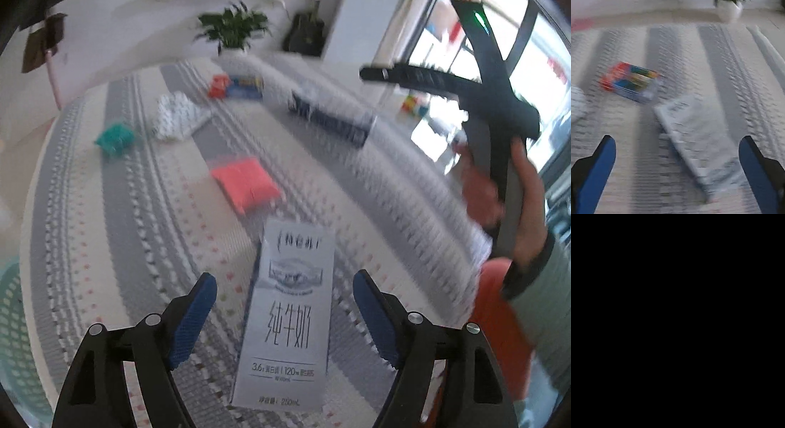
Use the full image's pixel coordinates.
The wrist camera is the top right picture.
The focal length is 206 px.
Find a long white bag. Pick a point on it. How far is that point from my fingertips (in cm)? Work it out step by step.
Where the fingertips would meet: at (681, 145), depth: about 12.9 cm
Long white bag: at (697, 136), depth: about 22.9 cm
Forward = object depth - fingertip depth = 22.9 - 12.9 = 10.0 cm
Right of the fingertips: about 1.9 cm
Down from the fingertips: about 1.7 cm
Distance = sqrt(forward^2 + right^2 + down^2) = sqrt(10.0^2 + 1.9^2 + 1.7^2) = 10.3 cm
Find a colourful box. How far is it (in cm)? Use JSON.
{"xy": [632, 82], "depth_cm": 32.2}
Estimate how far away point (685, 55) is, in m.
0.408
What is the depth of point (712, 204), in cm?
20.2
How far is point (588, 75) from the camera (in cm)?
36.8
